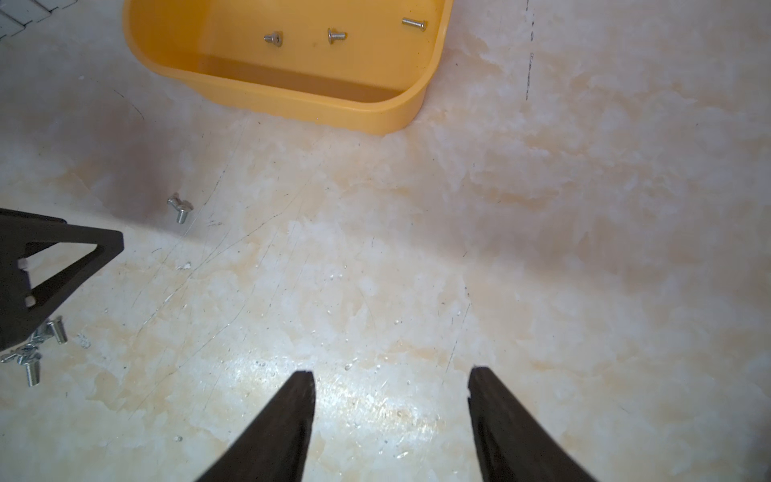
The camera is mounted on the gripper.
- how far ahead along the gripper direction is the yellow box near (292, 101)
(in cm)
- Still 15.4 cm.
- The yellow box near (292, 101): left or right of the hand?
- Left, that's it.
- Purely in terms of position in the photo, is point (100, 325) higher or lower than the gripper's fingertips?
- Point (100, 325) is higher in the photo.
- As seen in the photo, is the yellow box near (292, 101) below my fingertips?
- No.
